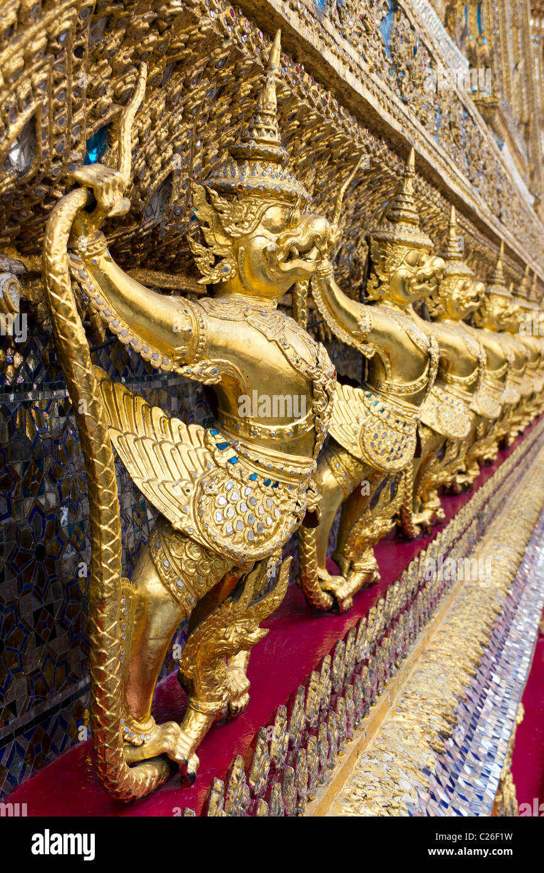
The range from the camera to the golden naga serpent at (100, 488) is 141 cm.
Judging by eye, the golden garuda statue at (190, 462) is 158 cm from the camera.
The spot at (266, 455) is at a depth of 163 cm.
From the lens, the spot at (27, 721) is about 161 cm away.
The distance between the lens and the spot at (250, 298) is 166 cm.
Between the golden garuda statue at (190, 462) and the golden naga serpent at (100, 488), the distance is 19 cm.
The spot at (164, 617) sits 156 cm from the camera.
